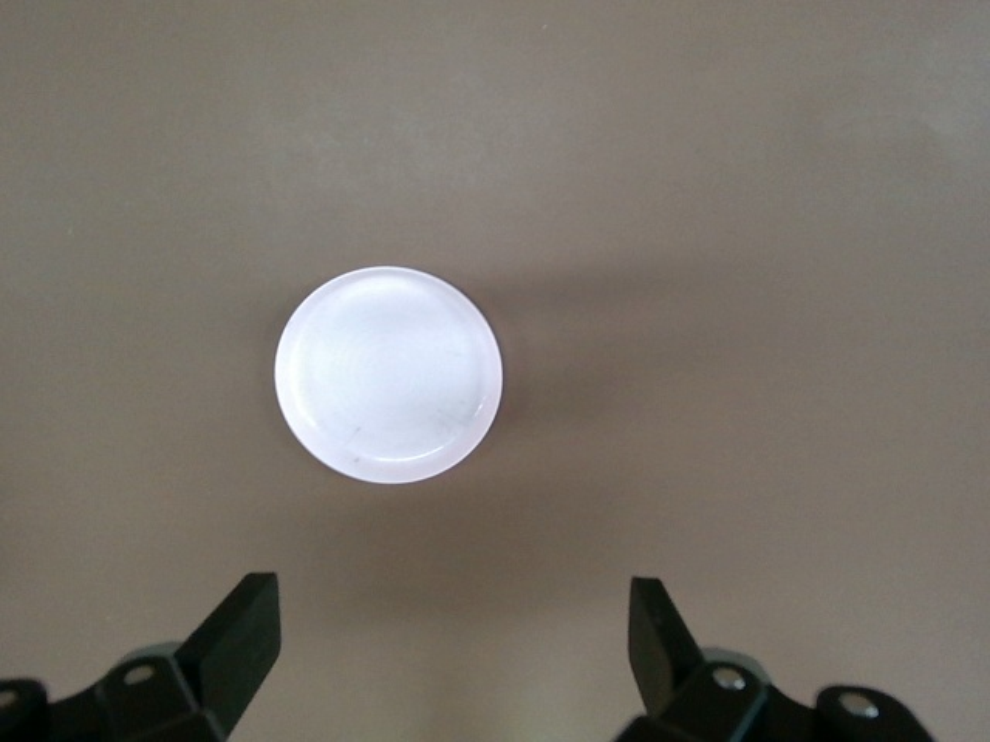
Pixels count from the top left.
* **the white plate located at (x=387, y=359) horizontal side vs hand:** left
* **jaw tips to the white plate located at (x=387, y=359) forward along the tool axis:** 35 cm
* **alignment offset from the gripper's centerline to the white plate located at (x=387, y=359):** left by 8 cm, up by 3 cm
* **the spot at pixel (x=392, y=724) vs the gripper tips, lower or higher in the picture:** lower
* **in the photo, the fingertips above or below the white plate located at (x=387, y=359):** below
